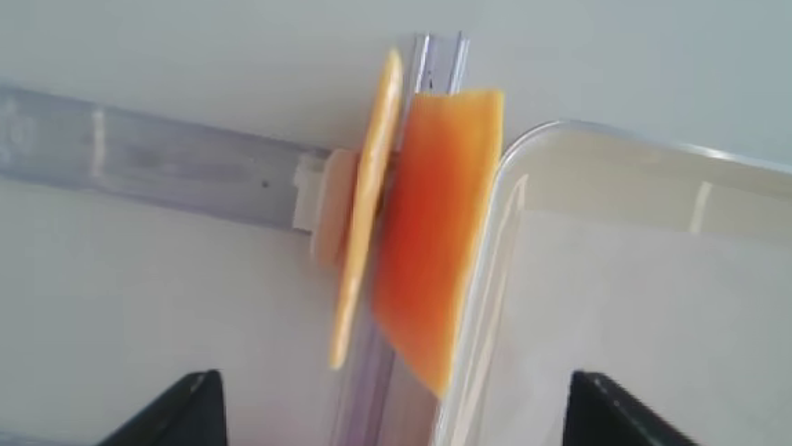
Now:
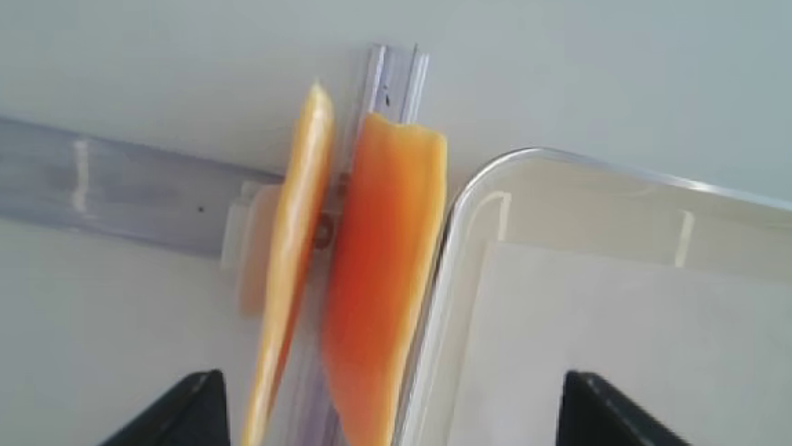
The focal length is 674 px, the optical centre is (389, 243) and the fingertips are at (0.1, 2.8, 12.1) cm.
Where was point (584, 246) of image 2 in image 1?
[609, 212]
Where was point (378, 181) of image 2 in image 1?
[432, 147]
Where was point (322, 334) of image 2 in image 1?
[375, 296]
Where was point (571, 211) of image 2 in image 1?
[598, 180]
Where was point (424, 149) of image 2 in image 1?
[481, 108]
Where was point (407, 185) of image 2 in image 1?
[466, 138]
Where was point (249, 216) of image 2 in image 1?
[321, 176]
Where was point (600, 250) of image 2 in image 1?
[624, 216]
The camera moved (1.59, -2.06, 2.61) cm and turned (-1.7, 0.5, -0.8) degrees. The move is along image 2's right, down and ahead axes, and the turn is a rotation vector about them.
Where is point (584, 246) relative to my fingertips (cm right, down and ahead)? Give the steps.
In image 1: (609, 212)
Lens distortion: small
Without the rotation = (609, 212) rotated by (1.7, -0.5, 0.8) degrees = (603, 195)
Disparity in y = 195 - 246 = -51 px
Pixels from centre = 195 - 243 = -48 px
Depth = (focal length * move down - pixels from centre * move ahead) / disparity = (674 * (-2.06) - (-48) * 2.61) / (-51) = (-1388.44 - (-125.28)) / (-51) = -1263.16 / (-51) = 24.8 cm
Right of the camera = (x - centre x) * depth / focal length = (584 - 389) * 24.8 / 674 = 7.2 cm
Down from the camera = (y - centre y) * depth / focal length = (246 - 243) * 24.8 / 674 = 0.1 cm
Offset = (right, down, depth) - fingertips = (7.2, 0.1, 24.8) - (0.1, 2.8, 12.1) = (7.1, -2.7, 12.7) cm
Between the fingers? no
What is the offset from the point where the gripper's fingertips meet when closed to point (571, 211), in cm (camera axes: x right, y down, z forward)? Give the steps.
In image 1: (598, 180)
Lens distortion: small
Without the rotation = (598, 180) rotated by (1.7, -0.5, 0.8) degrees = (593, 163)
Disparity in y = 163 - 211 = -48 px
Pixels from centre = 163 - 243 = -80 px
Depth = (focal length * move down - pixels from centre * move ahead) / disparity = (674 * (-2.06) - (-80) * 2.61) / (-48) = (-1388.44 - (-208.8)) / (-48) = -1179.64 / (-48) = 24.6 cm
Right of the camera = (x - centre x) * depth / focal length = (571 - 389) * 24.6 / 674 = 6.6 cm
Down from the camera = (y - centre y) * depth / focal length = (211 - 243) * 24.6 / 674 = -1.2 cm
Offset = (right, down, depth) - fingertips = (6.6, -1.2, 24.6) - (0.1, 2.8, 12.1) = (6.5, -4.0, 12.5) cm
Between the fingers? no
